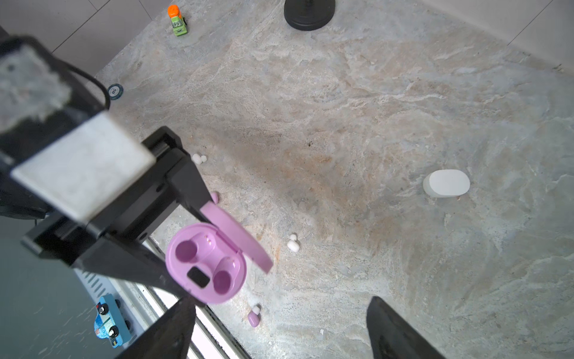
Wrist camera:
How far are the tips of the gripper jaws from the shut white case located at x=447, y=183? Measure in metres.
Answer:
0.359
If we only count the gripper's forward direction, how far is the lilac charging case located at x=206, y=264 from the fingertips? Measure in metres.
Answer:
0.039
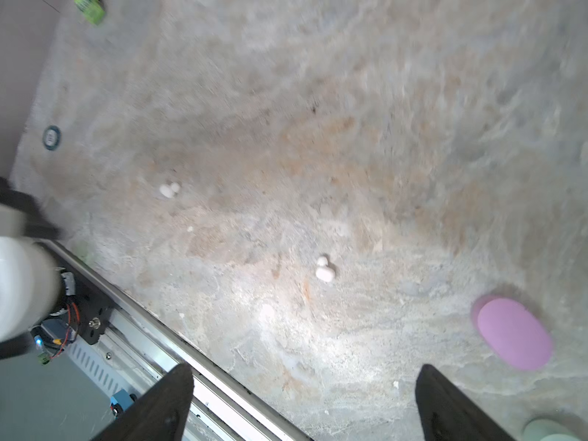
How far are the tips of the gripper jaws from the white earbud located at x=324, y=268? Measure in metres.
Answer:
0.179
